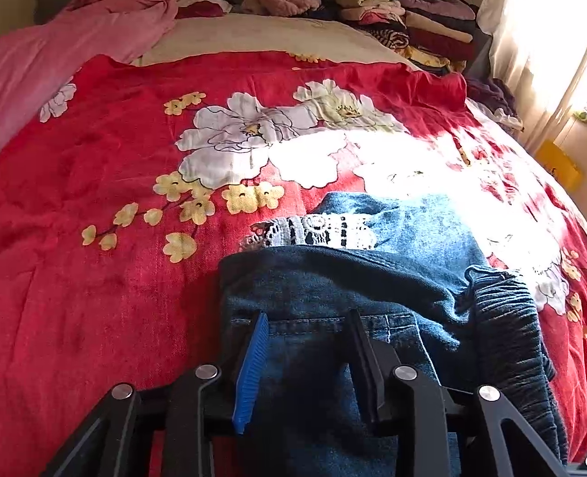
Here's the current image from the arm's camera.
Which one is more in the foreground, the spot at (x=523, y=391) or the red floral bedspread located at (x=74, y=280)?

the spot at (x=523, y=391)

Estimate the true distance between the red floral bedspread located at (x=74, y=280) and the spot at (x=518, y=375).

25.4 centimetres

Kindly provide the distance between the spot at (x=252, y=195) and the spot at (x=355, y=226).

They're about 8.1 centimetres apart.

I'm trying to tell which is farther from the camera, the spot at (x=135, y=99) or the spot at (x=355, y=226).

I'd go with the spot at (x=135, y=99).

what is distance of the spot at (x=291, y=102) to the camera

32.1 centimetres, roughly.

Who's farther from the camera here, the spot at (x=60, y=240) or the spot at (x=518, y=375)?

The spot at (x=60, y=240) lies farther out.

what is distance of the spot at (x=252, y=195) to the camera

It's about 20.3 centimetres away.

